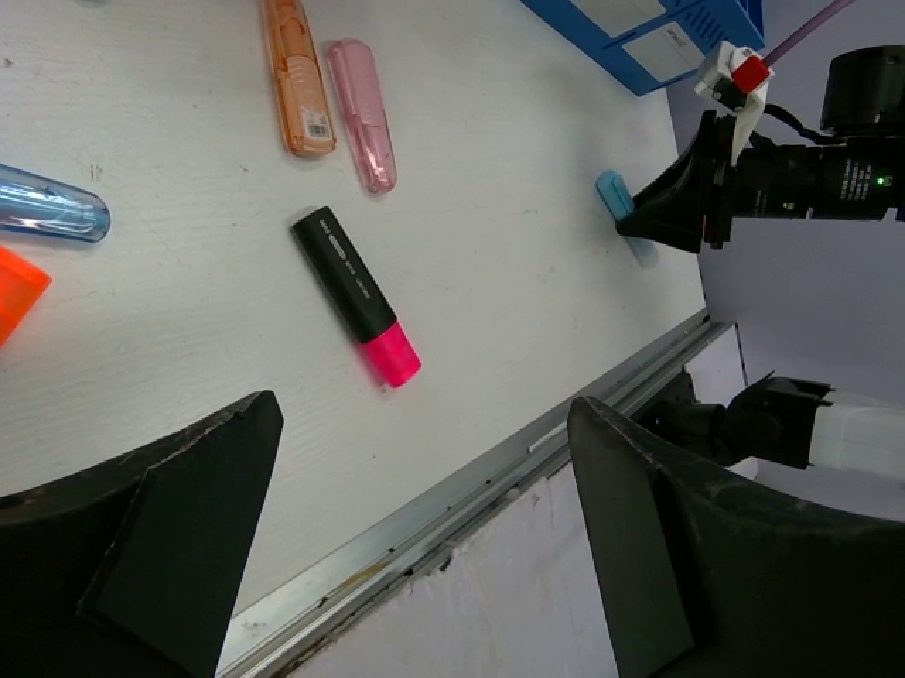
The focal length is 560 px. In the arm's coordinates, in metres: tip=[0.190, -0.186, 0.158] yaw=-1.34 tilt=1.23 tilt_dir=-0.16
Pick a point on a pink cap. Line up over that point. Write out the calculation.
Pink cap: at (390, 353)
Where the gripper would land: (197, 418)
Offset right in the image ≈ 0.096 m
Offset up in the image ≈ 0.039 m
Image right, in the arm's axes = (cos(yaw), sin(yaw)) = (cos(-1.34), sin(-1.34)) = (0.229, -0.973)
Image up, in the arm's axes = (-sin(yaw), cos(yaw)) = (0.973, 0.229)
Move = offset right × image right + offset up × image up = 0.096 × (0.229, -0.973) + 0.039 × (0.973, 0.229) = (0.060, -0.084) m
New position = tip + move = (0.190, -0.186) + (0.060, -0.084) = (0.250, -0.270) m
Distance to move = √(0.060² + (-0.084)²) = 0.103 m
Lined up to begin with (within 0.02 m)? 0.103 ≥ 0.02, so no
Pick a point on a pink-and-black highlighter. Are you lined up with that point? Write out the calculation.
Pink-and-black highlighter: at (354, 290)
Where the gripper would land: (197, 418)
Offset right in the image ≈ 0.070 m
Offset up in the image ≈ 0.070 m
Image right, in the arm's axes = (cos(yaw), sin(yaw)) = (cos(-1.34), sin(-1.34)) = (0.229, -0.973)
Image up, in the arm's axes = (-sin(yaw), cos(yaw)) = (0.973, 0.229)
Move = offset right × image right + offset up × image up = 0.070 × (0.229, -0.973) + 0.070 × (0.973, 0.229) = (0.084, -0.052) m
New position = tip + move = (0.190, -0.186) + (0.084, -0.052) = (0.274, -0.238) m
Distance to move = √(0.084² + (-0.052)²) = 0.099 m
Lined up (within 0.02 m)? 0.099 ≥ 0.02, so no
